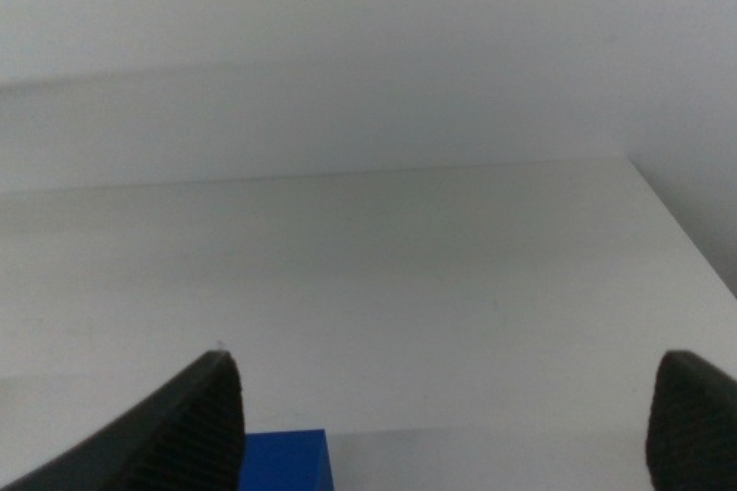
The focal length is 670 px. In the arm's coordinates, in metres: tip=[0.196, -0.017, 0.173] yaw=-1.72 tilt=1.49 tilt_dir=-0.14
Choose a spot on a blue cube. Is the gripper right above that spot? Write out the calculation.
Blue cube: at (288, 459)
Spot straight below the gripper: below the image
Gap right in the image ≈ -0.064 m
Gap up in the image ≈ 0.115 m
Image right, in the arm's axes = (cos(yaw), sin(yaw)) = (cos(-1.72), sin(-1.72)) = (-0.149, -0.989)
Image up, in the arm's axes = (-sin(yaw), cos(yaw)) = (0.989, -0.149)
Move = gap right · image right + gap up · image up = -0.064 · (-0.149, -0.989) + 0.115 · (0.989, -0.149) = (0.123, 0.046) m
Target = tip + move = (0.196, -0.017) + (0.123, 0.046) = (0.319, 0.029) m
Length of the move = √(0.123² + 0.046²) = 0.131 m
Lined up (within 0.02 m)? 0.131 ≥ 0.02, so no
